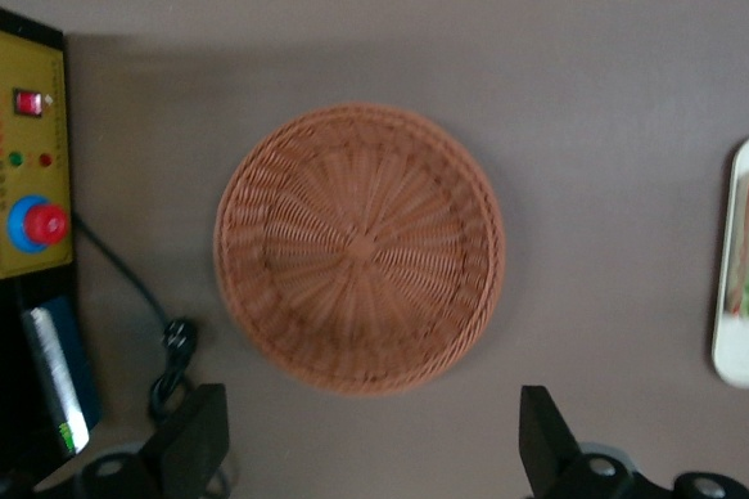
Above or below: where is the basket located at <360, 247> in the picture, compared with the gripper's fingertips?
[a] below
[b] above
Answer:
b
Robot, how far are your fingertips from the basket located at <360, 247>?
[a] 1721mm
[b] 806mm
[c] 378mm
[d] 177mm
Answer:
c
